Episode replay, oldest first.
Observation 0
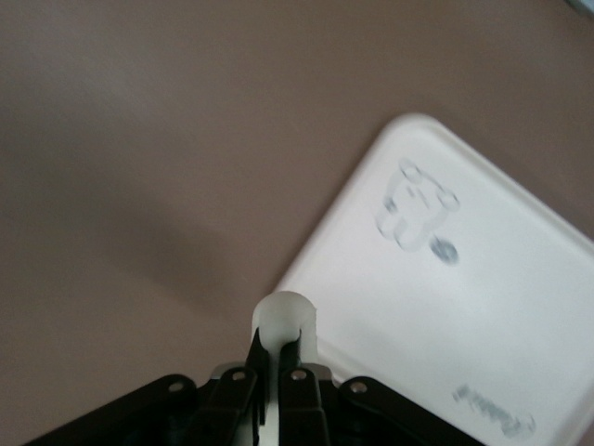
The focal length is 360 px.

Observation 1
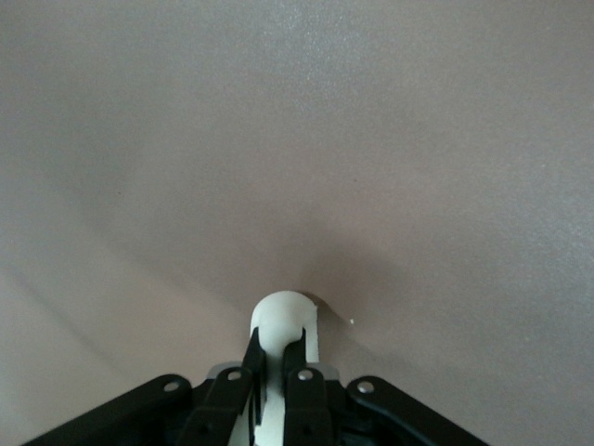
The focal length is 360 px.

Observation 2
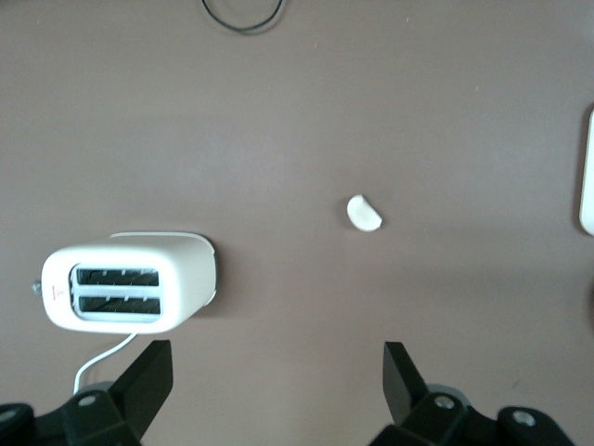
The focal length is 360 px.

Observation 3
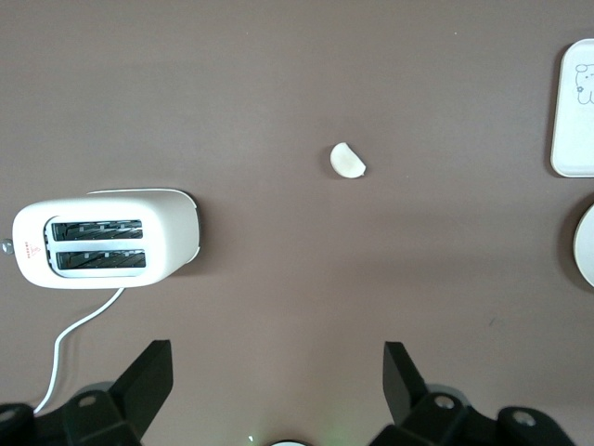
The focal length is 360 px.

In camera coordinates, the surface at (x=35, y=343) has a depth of 0.697 m.
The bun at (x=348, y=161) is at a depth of 0.606 m.
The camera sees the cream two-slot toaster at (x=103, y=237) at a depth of 0.539 m.
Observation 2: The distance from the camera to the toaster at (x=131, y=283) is 0.562 m.
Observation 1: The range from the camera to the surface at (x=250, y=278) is 0.178 m.
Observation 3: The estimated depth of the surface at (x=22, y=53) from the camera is 0.613 m.
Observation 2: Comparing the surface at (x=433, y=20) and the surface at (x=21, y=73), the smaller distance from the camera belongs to the surface at (x=433, y=20).
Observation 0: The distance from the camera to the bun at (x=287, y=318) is 0.147 m.
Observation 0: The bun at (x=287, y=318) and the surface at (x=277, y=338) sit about 0.009 m from each other.
